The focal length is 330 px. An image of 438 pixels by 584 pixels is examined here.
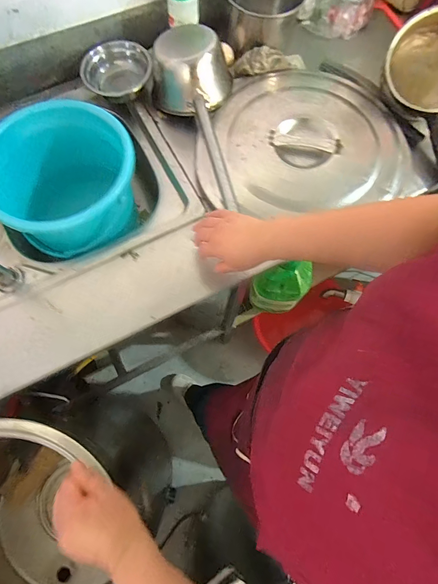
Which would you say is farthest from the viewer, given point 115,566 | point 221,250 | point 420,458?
point 221,250

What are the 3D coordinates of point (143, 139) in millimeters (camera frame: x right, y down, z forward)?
(-164, -330, 710)

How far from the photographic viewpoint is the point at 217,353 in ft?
4.711

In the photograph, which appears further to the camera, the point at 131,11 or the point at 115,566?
the point at 131,11

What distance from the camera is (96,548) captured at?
34.9 centimetres

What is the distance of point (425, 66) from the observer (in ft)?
2.411

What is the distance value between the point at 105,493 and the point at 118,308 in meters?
0.300

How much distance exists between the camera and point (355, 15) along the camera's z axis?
811mm

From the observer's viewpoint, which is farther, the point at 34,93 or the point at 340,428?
the point at 34,93

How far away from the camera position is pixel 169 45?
65.7 centimetres

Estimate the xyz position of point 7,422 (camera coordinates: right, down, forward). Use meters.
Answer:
(-0.348, 0.215, 0.520)

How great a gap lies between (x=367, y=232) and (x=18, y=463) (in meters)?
0.991

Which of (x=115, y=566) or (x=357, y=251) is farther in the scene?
(x=357, y=251)

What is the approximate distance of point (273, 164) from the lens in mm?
634

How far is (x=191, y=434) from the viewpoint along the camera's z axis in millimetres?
1295

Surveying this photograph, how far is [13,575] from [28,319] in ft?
2.232

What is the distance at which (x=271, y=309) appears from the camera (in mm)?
1016

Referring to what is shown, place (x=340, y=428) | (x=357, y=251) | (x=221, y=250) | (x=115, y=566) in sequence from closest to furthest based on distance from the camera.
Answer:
(x=340, y=428) → (x=115, y=566) → (x=357, y=251) → (x=221, y=250)

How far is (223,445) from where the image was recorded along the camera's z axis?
2.048 ft

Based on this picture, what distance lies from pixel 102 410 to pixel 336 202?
38.57 inches

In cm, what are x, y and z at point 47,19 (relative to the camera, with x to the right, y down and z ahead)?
(-33.2, -52.4, 62.4)

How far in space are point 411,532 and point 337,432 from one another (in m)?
0.055

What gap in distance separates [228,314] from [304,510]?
884 millimetres
